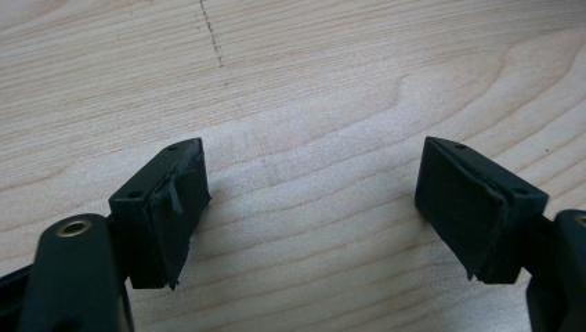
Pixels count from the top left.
### Can you tell how far point [286, 296] is from the camera? Give it in millimetres. Answer in JSON.
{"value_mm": 91}

### Can you tell how far point [174, 292] is from the camera? Give it in millimetres. Answer in JSON.
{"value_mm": 92}

### Can you tell how far point [94, 76] is from the camera? Give it in millimetres. Answer in JSON.
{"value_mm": 126}

### Can you tell how far point [561, 71] is from the camera? Give it in millimetres. Answer in JSON.
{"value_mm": 131}

### Can you tell how far point [4, 181] is from the camera? Give it in millimetres. Answer in JSON.
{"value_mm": 106}

### Can you tell how far point [285, 148] is from the camera? Give it in millimetres. Answer in JSON.
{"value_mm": 113}

### How far into the scene is point [91, 38], counting from the camera? Give it in millimetres. Answer in JSON.
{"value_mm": 136}

### Checking: how far is point [561, 71] from point [91, 38]? Give it in millimetres. Answer in JSON.
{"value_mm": 211}

